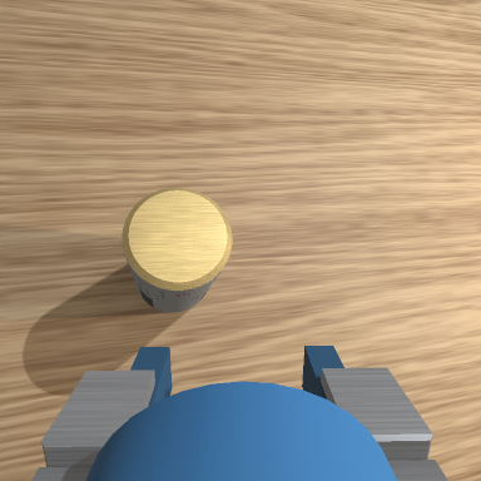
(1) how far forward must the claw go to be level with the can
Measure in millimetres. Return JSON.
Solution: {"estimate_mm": 80}
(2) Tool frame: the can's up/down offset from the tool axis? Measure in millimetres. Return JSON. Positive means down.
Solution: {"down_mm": -23}
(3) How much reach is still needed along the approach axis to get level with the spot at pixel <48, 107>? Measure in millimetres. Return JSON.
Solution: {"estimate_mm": 258}
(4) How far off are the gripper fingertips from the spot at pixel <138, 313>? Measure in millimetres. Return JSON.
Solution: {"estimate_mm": 193}
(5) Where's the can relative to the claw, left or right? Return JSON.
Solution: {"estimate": "left"}
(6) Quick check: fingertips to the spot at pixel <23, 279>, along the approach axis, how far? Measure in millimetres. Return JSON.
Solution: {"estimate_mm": 161}
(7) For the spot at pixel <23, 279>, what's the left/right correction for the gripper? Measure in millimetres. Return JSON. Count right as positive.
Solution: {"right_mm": -179}
